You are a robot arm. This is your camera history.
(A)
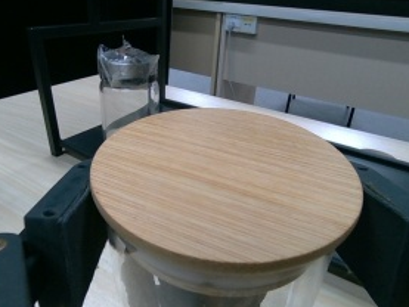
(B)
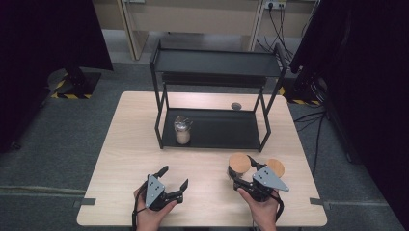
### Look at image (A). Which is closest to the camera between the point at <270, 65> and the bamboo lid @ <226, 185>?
the bamboo lid @ <226, 185>

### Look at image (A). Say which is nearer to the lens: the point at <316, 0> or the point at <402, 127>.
the point at <316, 0>

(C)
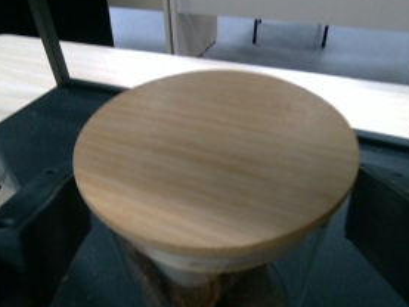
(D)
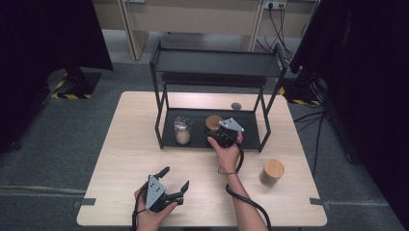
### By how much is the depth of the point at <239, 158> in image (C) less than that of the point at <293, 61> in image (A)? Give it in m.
1.56 metres

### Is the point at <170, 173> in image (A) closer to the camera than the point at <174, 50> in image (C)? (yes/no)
yes

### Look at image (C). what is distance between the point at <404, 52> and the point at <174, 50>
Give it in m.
~1.36 metres

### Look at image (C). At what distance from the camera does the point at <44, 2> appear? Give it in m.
~0.25 metres

